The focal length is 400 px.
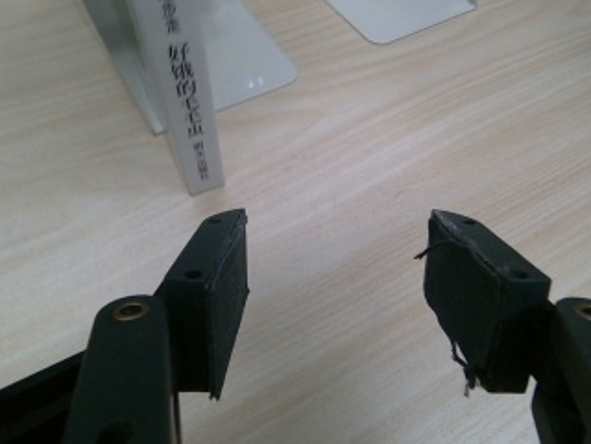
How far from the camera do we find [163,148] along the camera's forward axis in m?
0.19

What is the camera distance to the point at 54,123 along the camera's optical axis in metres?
0.19

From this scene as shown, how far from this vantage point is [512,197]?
0.19 metres

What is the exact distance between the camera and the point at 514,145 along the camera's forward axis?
0.20 meters

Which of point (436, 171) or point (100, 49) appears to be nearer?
point (436, 171)

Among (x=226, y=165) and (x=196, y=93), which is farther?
(x=226, y=165)

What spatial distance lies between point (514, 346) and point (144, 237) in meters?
0.14

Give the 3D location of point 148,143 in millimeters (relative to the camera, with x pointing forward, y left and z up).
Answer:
(190, 69, 37)

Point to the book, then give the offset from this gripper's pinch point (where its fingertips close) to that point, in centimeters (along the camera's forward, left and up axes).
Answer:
(185,102), offset (1.8, 4.8, 4.6)

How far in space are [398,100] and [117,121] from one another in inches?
5.63

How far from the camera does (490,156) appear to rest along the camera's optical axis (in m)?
0.20

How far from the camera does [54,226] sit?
0.17 m

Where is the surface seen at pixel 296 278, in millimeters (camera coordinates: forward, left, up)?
(162, 0, -23)

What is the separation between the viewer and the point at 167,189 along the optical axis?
17.8cm

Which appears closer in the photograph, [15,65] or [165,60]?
[165,60]

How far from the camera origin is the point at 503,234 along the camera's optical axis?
176mm

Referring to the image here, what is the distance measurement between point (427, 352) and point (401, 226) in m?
0.05

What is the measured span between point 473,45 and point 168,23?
0.20 metres
